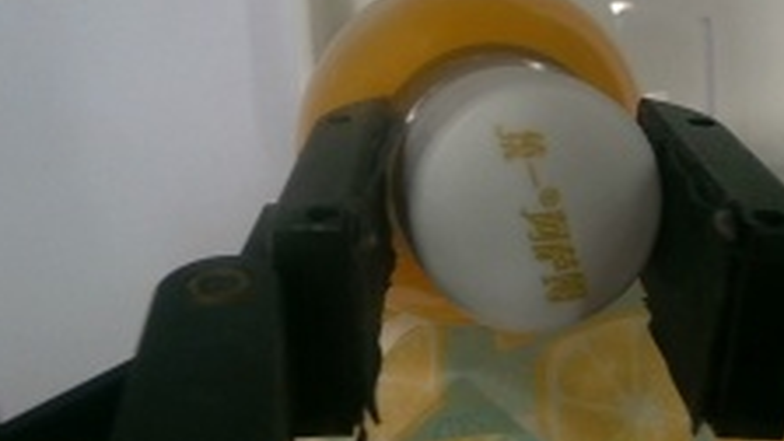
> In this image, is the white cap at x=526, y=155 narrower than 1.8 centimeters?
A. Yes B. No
B
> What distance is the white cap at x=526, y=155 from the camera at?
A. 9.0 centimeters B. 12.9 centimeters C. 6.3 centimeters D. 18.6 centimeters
A
